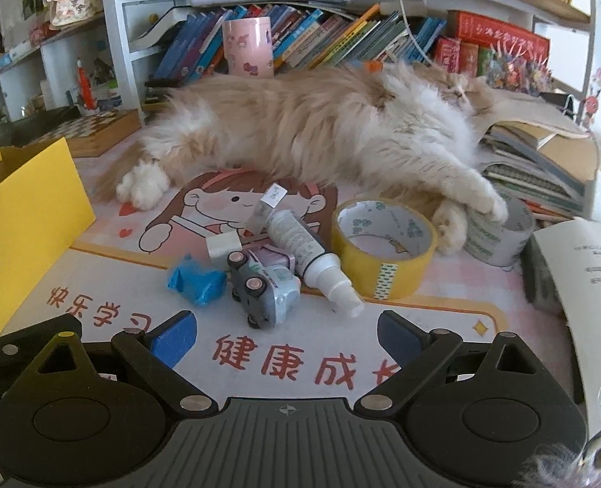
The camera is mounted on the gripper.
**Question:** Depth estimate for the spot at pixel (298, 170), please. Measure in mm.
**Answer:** 358 mm

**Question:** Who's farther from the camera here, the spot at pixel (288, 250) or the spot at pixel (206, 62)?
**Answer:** the spot at pixel (206, 62)

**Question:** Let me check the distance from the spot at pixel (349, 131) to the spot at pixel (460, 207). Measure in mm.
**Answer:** 144 mm

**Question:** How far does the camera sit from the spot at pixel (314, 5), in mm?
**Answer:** 432 mm

